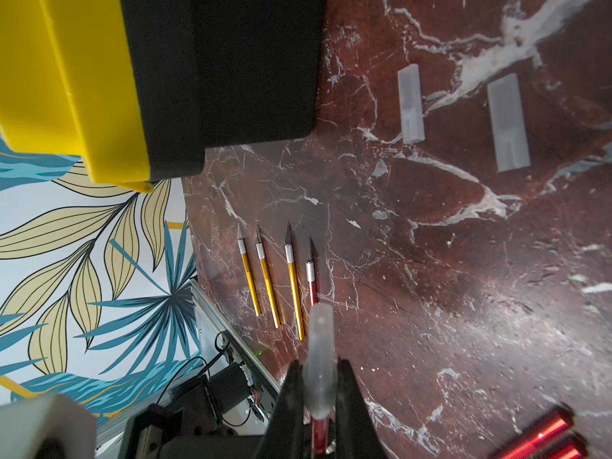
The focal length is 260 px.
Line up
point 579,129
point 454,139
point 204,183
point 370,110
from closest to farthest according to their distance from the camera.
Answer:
point 579,129 < point 454,139 < point 370,110 < point 204,183

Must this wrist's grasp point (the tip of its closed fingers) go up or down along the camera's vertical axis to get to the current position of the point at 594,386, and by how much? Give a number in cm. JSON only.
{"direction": "down", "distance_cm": 2.3}

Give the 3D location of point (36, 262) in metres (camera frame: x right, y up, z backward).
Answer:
(-0.497, -0.056, -0.502)

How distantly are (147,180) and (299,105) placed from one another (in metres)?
0.118

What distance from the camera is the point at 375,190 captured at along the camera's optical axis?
19.2 cm

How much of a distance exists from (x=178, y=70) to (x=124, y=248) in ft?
1.906

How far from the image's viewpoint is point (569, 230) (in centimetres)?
11.4

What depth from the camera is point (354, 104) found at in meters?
0.188

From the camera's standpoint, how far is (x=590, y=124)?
10.2cm

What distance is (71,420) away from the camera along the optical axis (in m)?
0.092

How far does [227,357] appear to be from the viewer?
21.30 inches

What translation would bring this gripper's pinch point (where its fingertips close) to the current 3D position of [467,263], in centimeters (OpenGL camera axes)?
(9.3, 3.0, -5.7)

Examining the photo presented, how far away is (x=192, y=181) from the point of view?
1.669ft

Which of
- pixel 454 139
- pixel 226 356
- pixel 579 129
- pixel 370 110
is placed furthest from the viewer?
pixel 226 356

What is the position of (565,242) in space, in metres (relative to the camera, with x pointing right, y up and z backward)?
(0.123, -0.006, -0.116)

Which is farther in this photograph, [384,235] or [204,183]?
[204,183]

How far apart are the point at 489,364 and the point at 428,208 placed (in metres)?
0.099

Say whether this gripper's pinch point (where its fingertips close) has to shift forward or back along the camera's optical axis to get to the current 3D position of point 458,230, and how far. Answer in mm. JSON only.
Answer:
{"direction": "forward", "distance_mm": 57}

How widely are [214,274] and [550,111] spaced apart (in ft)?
1.767

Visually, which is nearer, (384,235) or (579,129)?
(579,129)

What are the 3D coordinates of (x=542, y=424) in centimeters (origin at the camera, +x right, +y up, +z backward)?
(13.3, -10.2, -14.0)

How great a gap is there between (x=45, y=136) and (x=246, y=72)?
10.4 centimetres

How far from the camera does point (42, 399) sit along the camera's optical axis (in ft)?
0.279

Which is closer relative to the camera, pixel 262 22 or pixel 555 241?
pixel 555 241

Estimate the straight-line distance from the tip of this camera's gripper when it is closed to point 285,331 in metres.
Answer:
0.276

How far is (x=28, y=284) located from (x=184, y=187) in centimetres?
31.8

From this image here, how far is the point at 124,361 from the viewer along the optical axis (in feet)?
2.167
